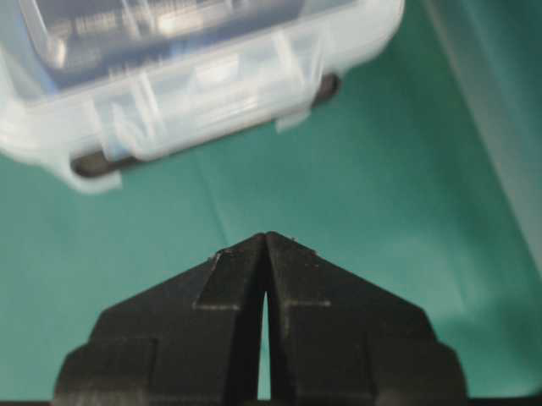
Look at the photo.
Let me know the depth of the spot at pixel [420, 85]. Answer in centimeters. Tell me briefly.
From where the picture was taken, the spot at pixel [420, 85] is about 41.4 cm away.
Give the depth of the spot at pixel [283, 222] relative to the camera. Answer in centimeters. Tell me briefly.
Seen from the camera, the spot at pixel [283, 222] lies at a depth of 39.2 cm.
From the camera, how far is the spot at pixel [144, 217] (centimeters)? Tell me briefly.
From the viewpoint of this photo, the spot at pixel [144, 217] is 37.9 cm away.
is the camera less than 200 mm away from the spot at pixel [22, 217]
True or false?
false
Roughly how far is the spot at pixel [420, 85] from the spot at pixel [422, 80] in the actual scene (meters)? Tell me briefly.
Going straight from the spot at pixel [420, 85] to the spot at pixel [422, 80] covers 0.004 m.
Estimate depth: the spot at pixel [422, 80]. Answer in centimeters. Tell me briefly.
Looking through the camera, the spot at pixel [422, 80] is about 41.4 cm away.
